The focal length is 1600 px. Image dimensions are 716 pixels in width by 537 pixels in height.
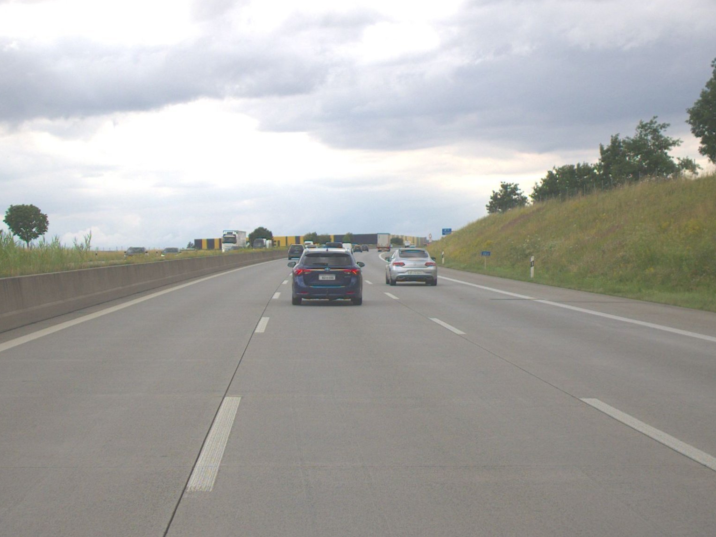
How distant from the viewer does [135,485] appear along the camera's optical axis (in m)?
10.0

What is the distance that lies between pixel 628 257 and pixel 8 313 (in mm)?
46451

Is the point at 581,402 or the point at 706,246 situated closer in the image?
the point at 581,402

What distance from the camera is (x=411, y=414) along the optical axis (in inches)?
561

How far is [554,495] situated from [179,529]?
8.10 feet

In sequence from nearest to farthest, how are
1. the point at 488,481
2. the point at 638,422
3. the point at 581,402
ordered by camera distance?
the point at 488,481, the point at 638,422, the point at 581,402

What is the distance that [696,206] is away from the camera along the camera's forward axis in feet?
258

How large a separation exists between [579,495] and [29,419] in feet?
18.9

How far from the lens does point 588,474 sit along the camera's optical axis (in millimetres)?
10567

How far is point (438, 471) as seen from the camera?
10687 millimetres

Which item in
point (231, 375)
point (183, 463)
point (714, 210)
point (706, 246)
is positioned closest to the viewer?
point (183, 463)

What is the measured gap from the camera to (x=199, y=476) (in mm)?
10365

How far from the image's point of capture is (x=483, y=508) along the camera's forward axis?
9288mm

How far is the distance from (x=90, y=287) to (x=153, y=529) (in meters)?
29.3

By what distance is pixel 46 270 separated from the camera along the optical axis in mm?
32963

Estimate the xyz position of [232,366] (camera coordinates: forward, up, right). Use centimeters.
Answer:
(1948, -119, -153)

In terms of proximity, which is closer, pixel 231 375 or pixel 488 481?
pixel 488 481

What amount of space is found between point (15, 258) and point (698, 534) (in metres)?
24.5

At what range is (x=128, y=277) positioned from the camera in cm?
4512

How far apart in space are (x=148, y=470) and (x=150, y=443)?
4.97 feet

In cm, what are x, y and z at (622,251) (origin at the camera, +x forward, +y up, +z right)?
(7442, 76, 1226)

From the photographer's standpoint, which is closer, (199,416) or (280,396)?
(199,416)

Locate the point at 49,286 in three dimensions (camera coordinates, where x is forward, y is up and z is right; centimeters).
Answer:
(3158, -36, -611)
